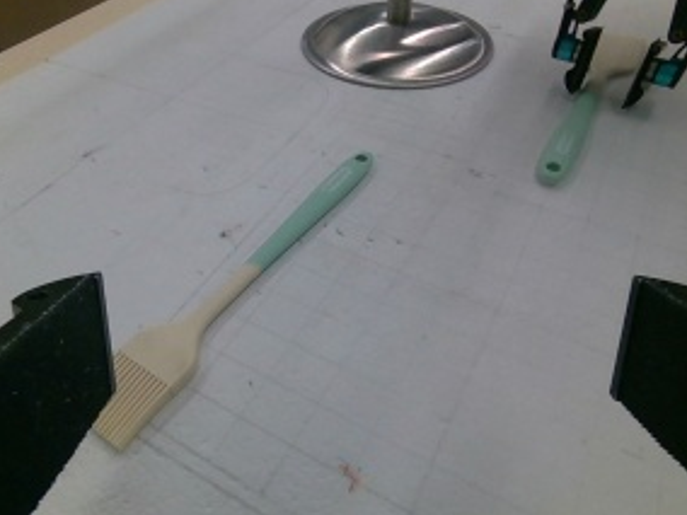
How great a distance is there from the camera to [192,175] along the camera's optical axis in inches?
11.93

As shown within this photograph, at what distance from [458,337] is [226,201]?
14.3cm

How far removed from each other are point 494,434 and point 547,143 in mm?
197

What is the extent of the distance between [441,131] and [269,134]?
10.8 centimetres

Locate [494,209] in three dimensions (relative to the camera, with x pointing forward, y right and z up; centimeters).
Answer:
(28.6, 8.0, 2.6)

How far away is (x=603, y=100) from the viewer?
36.5 cm

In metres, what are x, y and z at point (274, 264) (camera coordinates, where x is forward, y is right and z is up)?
(0.256, -0.034, -0.004)

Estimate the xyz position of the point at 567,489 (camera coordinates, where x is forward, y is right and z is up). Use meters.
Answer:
(0.186, 0.078, -0.081)

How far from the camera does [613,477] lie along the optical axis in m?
0.189

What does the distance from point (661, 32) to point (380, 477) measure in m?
0.432

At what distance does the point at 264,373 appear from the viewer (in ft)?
0.703

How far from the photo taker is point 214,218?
0.910 feet

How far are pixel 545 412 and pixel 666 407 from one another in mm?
126

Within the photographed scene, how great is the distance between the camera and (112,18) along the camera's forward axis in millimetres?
458

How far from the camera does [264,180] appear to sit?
0.986 ft

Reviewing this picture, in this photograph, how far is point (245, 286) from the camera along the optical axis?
24.4 centimetres

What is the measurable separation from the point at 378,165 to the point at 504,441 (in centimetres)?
17.2

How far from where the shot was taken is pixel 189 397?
0.675 ft

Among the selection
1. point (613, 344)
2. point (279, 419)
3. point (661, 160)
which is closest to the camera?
point (279, 419)

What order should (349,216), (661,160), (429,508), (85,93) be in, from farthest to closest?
(85,93) → (661,160) → (349,216) → (429,508)

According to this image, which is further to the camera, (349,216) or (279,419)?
(349,216)

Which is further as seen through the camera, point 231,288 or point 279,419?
point 231,288

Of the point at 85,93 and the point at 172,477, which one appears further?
the point at 85,93
